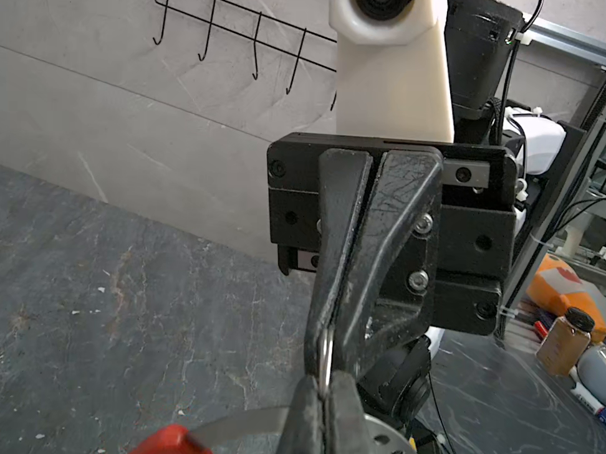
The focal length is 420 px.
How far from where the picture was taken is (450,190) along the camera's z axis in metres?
0.166

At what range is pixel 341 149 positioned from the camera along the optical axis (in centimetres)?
15.9

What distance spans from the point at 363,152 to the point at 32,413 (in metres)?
0.447

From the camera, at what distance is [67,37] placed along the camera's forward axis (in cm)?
70.3

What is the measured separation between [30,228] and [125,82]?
0.867 ft

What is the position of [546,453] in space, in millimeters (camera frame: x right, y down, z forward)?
(324, 274, 580)

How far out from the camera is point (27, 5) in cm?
69.0

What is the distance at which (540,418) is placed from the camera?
62.8cm

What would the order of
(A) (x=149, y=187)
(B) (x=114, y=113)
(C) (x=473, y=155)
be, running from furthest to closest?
(A) (x=149, y=187), (B) (x=114, y=113), (C) (x=473, y=155)

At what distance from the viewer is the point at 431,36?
0.456ft

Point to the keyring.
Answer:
[246, 420]

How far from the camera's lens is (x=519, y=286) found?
0.738m

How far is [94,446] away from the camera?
0.438 meters

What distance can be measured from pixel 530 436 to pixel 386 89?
60.4 cm

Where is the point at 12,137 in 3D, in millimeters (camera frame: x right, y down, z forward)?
(-540, -163, 801)

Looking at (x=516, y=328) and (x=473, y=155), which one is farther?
(x=516, y=328)

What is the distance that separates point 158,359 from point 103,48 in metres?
0.492

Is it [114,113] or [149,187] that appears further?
[149,187]
